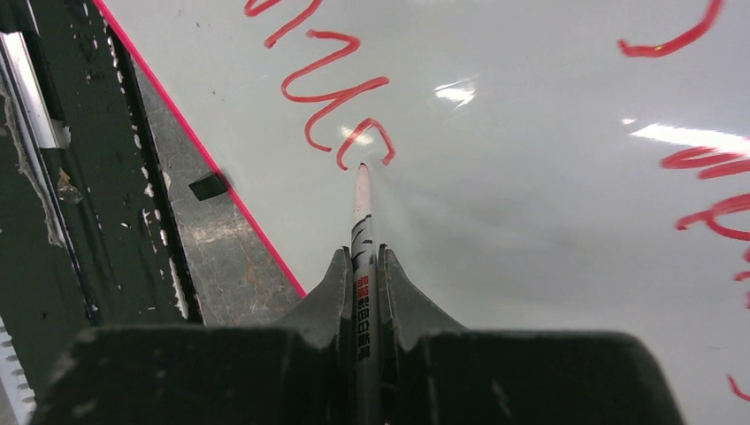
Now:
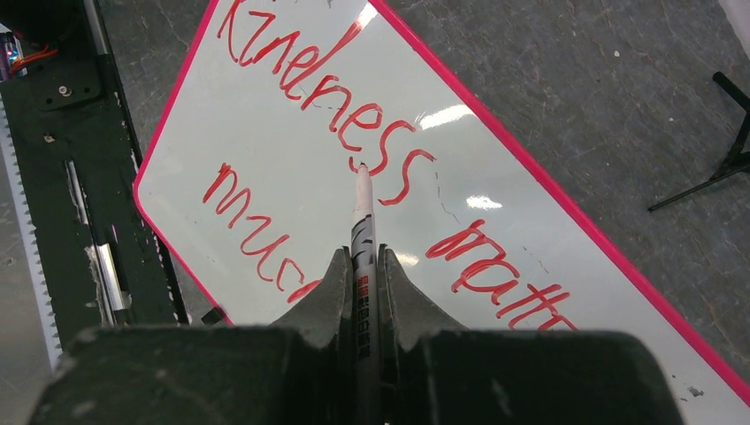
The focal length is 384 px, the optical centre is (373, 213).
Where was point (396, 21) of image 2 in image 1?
out of view
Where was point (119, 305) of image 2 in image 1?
[50, 142]
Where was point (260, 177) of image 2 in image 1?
out of view
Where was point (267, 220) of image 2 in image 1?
[351, 42]
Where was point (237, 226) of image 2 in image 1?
[283, 44]
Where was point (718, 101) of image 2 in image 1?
out of view
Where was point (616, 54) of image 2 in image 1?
out of view
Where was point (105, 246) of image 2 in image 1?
[16, 36]
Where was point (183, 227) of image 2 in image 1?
[172, 28]
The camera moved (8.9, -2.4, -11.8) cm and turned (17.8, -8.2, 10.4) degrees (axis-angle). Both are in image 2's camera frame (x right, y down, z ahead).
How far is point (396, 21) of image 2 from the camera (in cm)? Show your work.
In image 1: out of view, so can't triangulate
Estimated depth ~ 20.9 cm
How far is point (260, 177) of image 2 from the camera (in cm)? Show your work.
In image 1: out of view, so can't triangulate
Estimated depth ~ 28.8 cm
